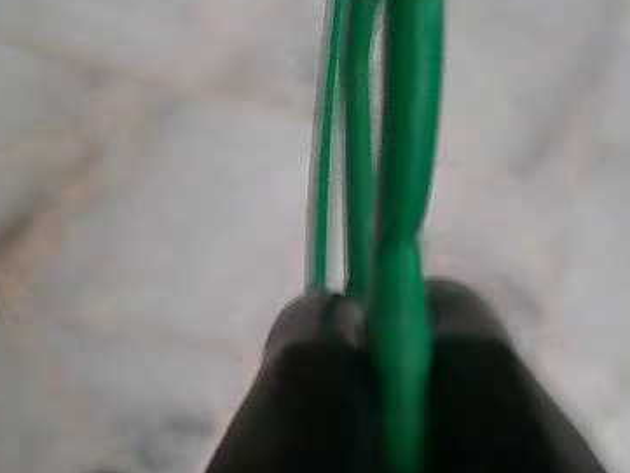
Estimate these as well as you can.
Q1. How much deeper does the spot at pixel (552, 171) sit in the image than the spot at pixel (163, 210) in cm?
A1. 11.6

Q2. How far is the spot at pixel (618, 63) to the spot at pixel (412, 463) in cm?
A2. 86.0

Q3. Taking the spot at pixel (412, 463) as the reference, how far behind it is the spot at pixel (547, 61) in depth in cm?
A3. 73.1

Q4. Of the spot at pixel (618, 63) and the spot at pixel (206, 20), which is a longer way from the camera?
A4. spot at pixel (618, 63)

